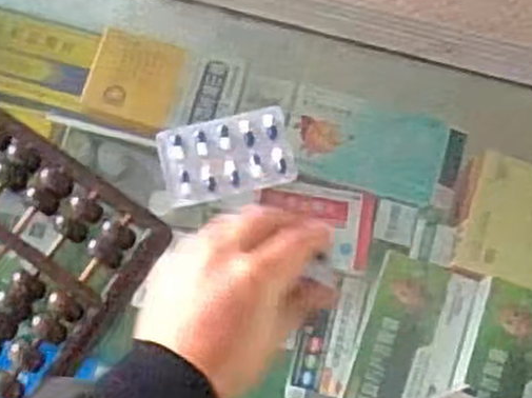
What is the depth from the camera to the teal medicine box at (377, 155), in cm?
73.4
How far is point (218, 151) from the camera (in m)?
0.558
